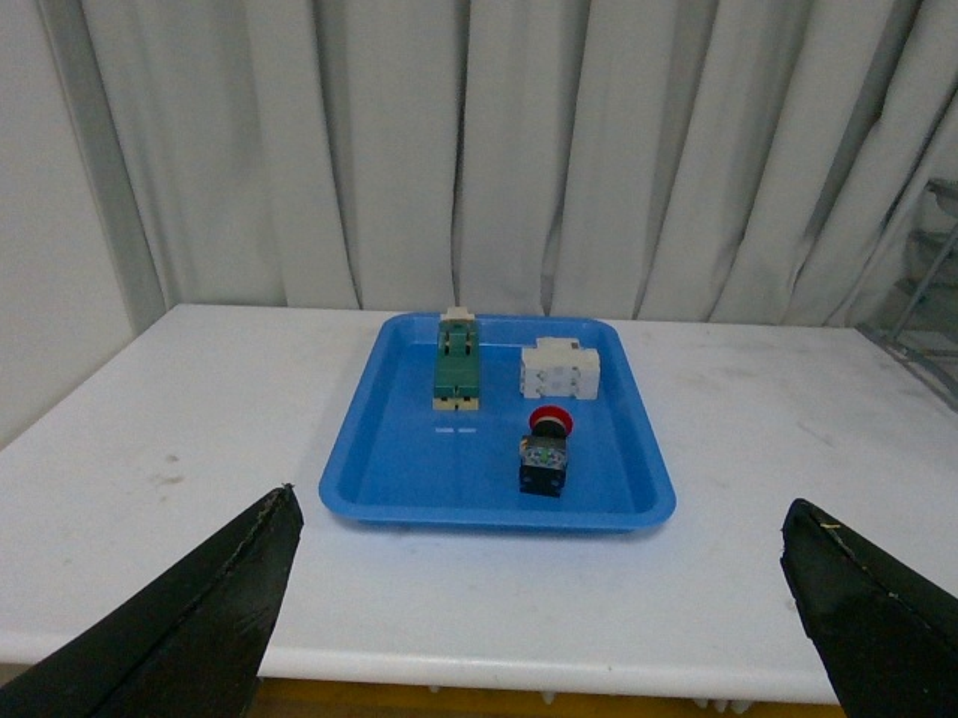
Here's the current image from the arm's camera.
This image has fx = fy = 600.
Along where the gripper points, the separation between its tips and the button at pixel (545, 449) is 11.9 in.
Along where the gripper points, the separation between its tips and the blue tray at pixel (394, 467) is 12.4 in.
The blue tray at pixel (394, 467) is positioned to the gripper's left.
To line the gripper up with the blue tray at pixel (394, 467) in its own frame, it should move 3.1 in to the left and 10.0 in down.
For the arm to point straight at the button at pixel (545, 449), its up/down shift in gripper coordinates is 8.8 in down.
